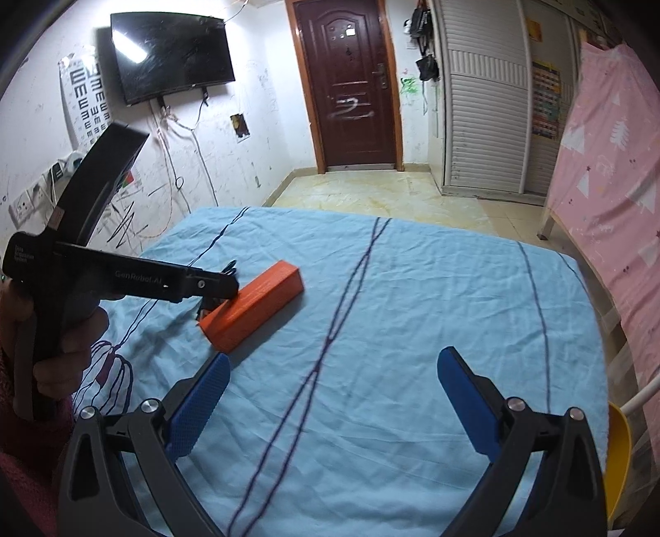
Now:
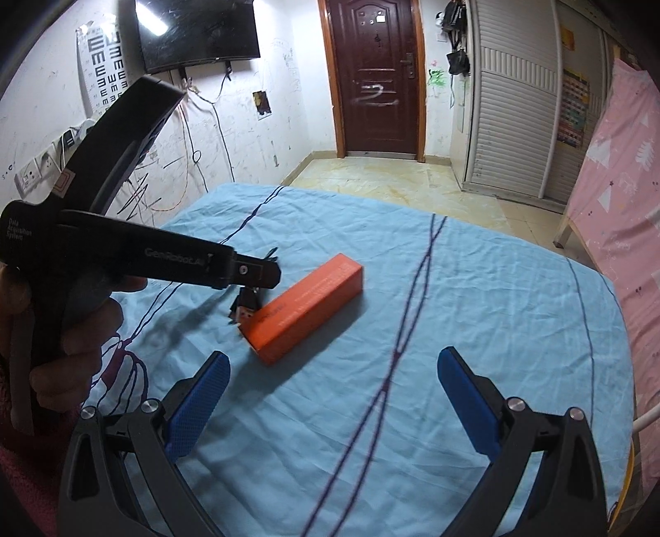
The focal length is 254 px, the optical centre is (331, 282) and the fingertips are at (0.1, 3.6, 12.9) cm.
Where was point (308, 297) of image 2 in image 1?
[251, 296]
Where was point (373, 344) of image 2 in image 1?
[308, 333]
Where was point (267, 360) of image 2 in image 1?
[221, 350]
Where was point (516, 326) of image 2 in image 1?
[452, 309]
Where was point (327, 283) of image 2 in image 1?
[267, 285]
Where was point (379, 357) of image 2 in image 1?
[312, 343]
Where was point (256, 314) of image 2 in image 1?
[211, 314]
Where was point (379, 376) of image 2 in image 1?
[311, 359]
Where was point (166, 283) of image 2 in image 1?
[142, 298]
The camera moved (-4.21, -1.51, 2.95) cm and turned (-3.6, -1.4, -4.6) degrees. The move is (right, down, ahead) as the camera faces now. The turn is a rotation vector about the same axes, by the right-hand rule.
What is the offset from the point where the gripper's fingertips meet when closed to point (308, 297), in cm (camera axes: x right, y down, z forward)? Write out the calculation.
Same point in image 1: (251, 296)
Lens distortion: small
Corrected for the turn = (251, 296) rotated by (3.6, 1.4, 4.6) degrees = (258, 274)
Shift in x = 258 - 308 = -50 px
Pixels from centre = 258 - 331 = -73 px
Depth = (focal length × move right - pixels from centre × move ahead) / shift = (254 × (-4.21) - (-73) × 2.95) / (-50) = (-1069.34 - (-215.35)) / (-50) = -853.99 / (-50) = 17.1 cm
Right of the camera = (x - centre x) × depth / focal length = (308 - 331) × 17.1 / 254 = -1.5 cm
Down from the camera = (y - centre y) × depth / focal length = (297 - 282) × 17.1 / 254 = 1.0 cm
Offset = (right, down, depth) - fingertips = (-1.5, 1.0, 17.1) - (0.1, 3.6, 12.9) = (-1.6, -2.6, 4.2) cm
Is that point where the fingertips would close? no
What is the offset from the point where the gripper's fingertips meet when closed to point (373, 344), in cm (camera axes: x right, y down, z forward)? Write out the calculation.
Same point in image 1: (308, 333)
Lens distortion: small
Corrected for the turn = (308, 333) rotated by (3.6, 1.4, 4.6) degrees = (311, 315)
Shift in x = 311 - 373 = -62 px
Pixels from centre = 311 - 331 = -20 px
Depth = (focal length × move right - pixels from centre × move ahead) / shift = (254 × (-4.21) - (-20) × 2.95) / (-62) = (-1069.34 - (-59)) / (-62) = -1010.34 / (-62) = 16.3 cm
Right of the camera = (x - centre x) × depth / focal length = (373 - 331) × 16.3 / 254 = 2.7 cm
Down from the camera = (y - centre y) × depth / focal length = (344 - 282) × 16.3 / 254 = 4.0 cm
Offset = (right, down, depth) - fingertips = (2.7, 4.0, 16.3) - (0.1, 3.6, 12.9) = (2.6, 0.4, 3.4) cm
Is that point where the fingertips would close? no
